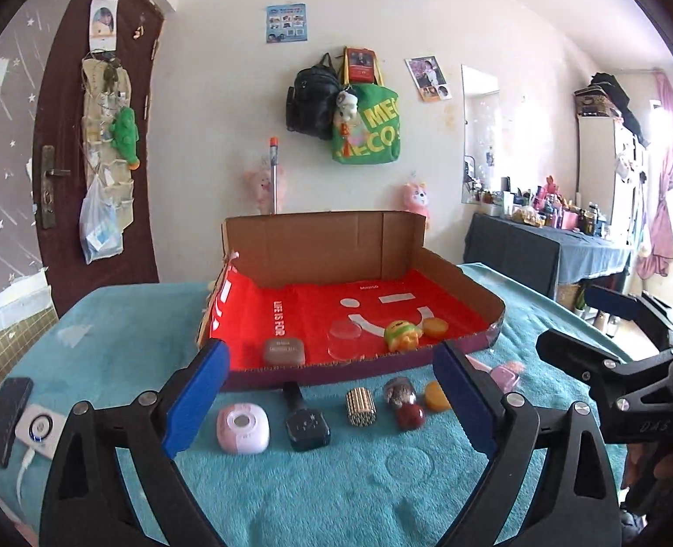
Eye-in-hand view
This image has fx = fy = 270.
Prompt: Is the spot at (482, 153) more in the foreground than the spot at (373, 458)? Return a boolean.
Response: false

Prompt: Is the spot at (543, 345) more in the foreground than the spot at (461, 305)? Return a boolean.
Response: true

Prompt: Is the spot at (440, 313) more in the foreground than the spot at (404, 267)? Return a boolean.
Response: true

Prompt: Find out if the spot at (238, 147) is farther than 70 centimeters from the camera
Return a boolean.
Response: true

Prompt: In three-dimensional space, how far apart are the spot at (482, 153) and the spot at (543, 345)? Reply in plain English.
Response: Close to 164.4 centimeters.

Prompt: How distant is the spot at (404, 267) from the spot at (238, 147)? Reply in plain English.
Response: It's about 105.1 centimeters.

